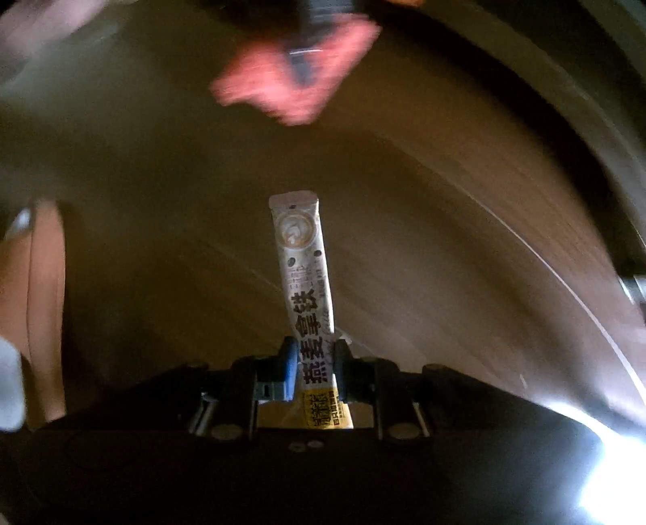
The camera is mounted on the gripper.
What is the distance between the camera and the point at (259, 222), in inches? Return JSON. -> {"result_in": 8.3}
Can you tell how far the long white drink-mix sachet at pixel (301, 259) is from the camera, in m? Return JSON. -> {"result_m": 0.129}
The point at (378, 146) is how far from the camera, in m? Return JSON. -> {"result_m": 0.206}
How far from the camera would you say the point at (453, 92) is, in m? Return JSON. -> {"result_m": 0.201}
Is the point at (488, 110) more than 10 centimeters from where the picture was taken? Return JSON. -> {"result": true}
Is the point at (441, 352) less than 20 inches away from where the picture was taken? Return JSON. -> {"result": true}
